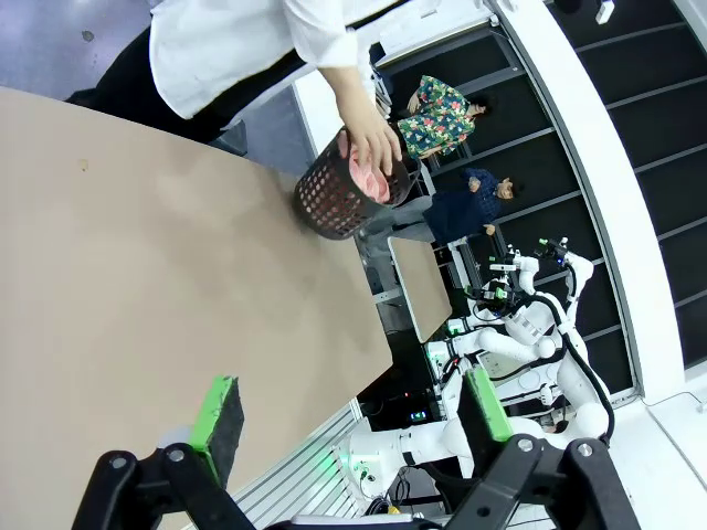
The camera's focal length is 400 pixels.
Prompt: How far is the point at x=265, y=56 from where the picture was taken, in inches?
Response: 26

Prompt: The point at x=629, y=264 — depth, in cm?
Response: 392

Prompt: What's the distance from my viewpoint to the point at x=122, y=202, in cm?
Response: 50

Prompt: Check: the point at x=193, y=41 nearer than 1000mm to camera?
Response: yes

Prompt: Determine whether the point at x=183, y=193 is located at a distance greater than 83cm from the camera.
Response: no

